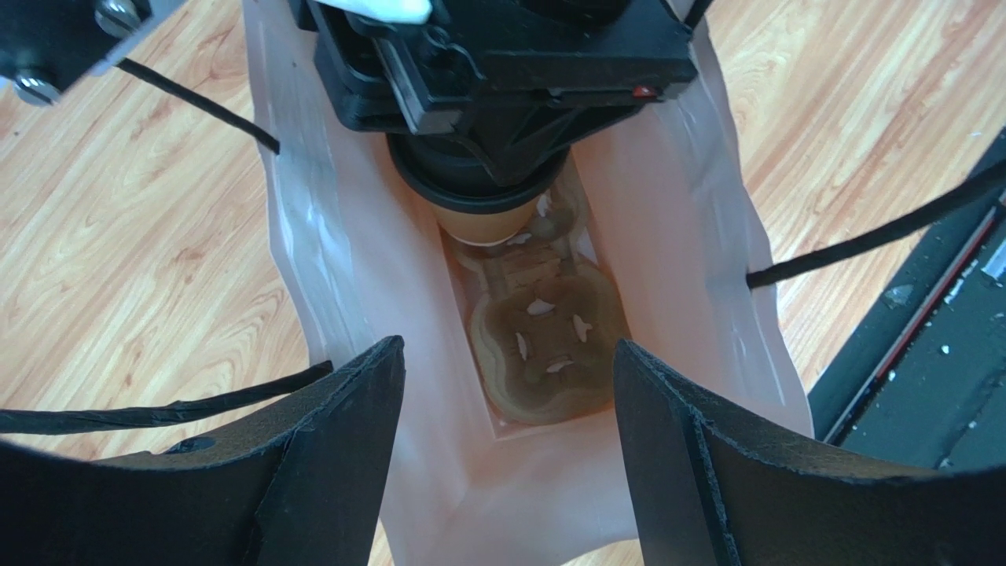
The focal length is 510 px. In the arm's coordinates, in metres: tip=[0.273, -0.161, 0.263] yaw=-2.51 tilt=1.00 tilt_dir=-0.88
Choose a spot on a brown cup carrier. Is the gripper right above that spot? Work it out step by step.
Brown cup carrier: at (546, 323)
Spot straight below the gripper: (539, 353)
Gap right in the picture: about 0.006 m
Gap up in the picture: about 0.023 m
Picture right, in the arm's axes = (cos(yaw), sin(yaw)) = (cos(-2.51), sin(-2.51)) = (-0.807, -0.590)
Picture up, in the arm's axes = (-sin(yaw), cos(yaw)) = (0.590, -0.807)
Move = gap right * picture right + gap up * picture up = 0.006 * (-0.807, -0.590) + 0.023 * (0.590, -0.807) = (0.009, -0.022) m
New position = tip + move = (0.273, -0.161) + (0.009, -0.022) = (0.282, -0.183) m
Length of the move = sqrt(0.009^2 + (-0.022)^2) = 0.024 m
Lined up (within 0.02 m)? 0.024 >= 0.02, so no
